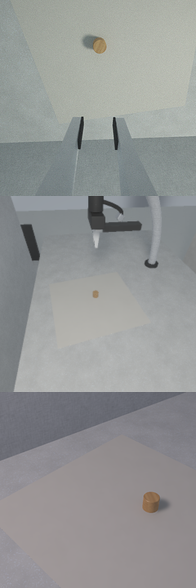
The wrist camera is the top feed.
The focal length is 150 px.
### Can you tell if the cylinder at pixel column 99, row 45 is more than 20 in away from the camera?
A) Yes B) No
B

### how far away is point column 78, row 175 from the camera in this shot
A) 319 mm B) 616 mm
B

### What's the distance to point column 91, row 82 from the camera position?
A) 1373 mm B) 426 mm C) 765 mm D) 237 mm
B

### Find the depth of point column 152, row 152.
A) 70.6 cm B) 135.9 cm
A

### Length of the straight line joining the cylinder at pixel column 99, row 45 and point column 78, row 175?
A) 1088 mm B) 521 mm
B

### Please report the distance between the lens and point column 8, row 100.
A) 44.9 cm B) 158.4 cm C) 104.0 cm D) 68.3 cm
A

